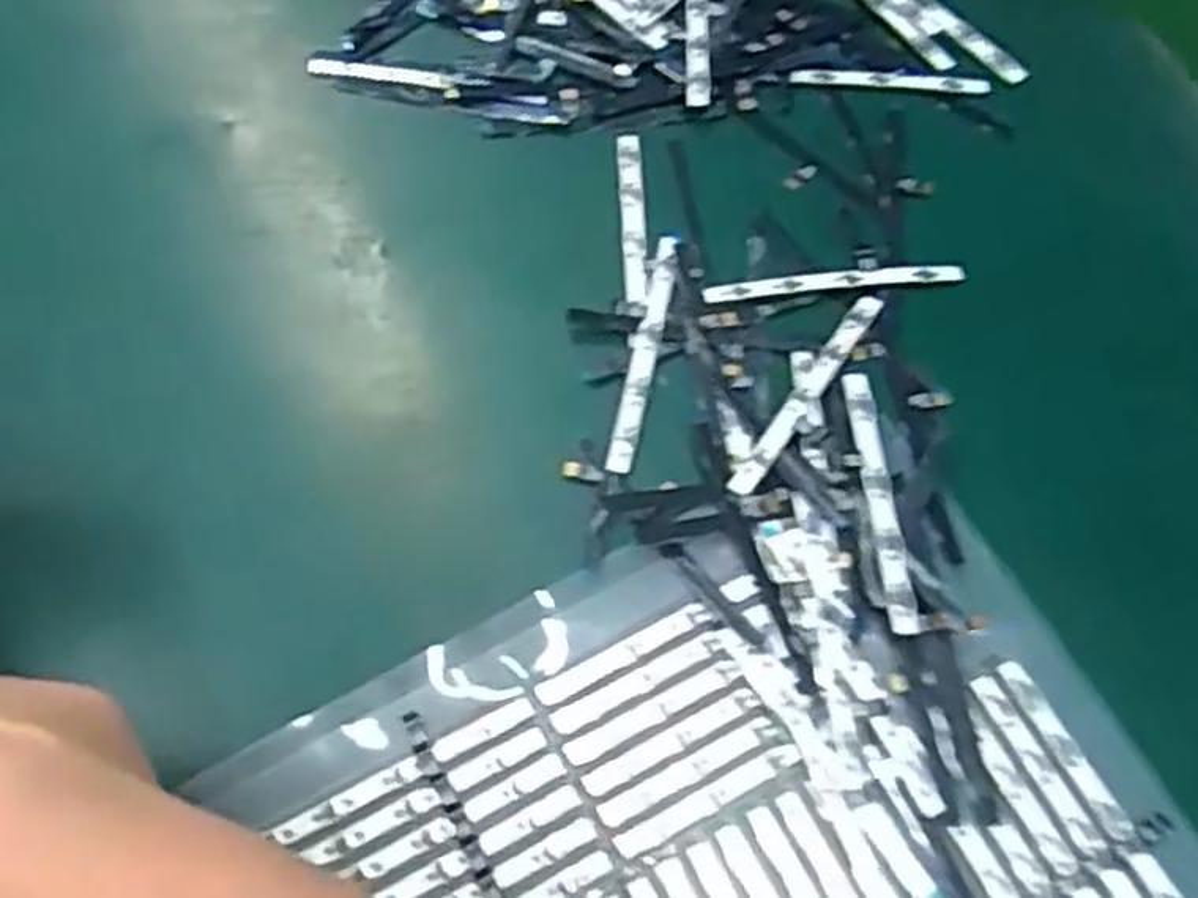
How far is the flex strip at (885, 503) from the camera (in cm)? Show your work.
Edges: (848, 373), (911, 636)
Real size ≈ 5.6 cm
Apparent size = √((911 - 848)² + (636 - 373)²) = 270 px
Focal length ≈ 1090 px
Distance from the camera = focal length × real size / apparent size = 1090 × 5.6 / 270 = 22.6 cm
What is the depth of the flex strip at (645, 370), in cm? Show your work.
Edges: (668, 236), (616, 473)
Real size ≈ 5.4 cm
Apparent size = √((668 - 616)² + (473 - 236)²) = 243 px
Distance from the camera = focal length × real size / apparent size = 1090 × 5.4 / 243 = 24.2 cm
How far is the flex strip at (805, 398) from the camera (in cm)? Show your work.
Edges: (873, 296), (734, 494)
Real size ≈ 5.3 cm
Apparent size = √((873 - 734)² + (494 - 296)²) = 242 px
Distance from the camera = focal length × real size / apparent size = 1090 × 5.3 / 242 = 23.9 cm
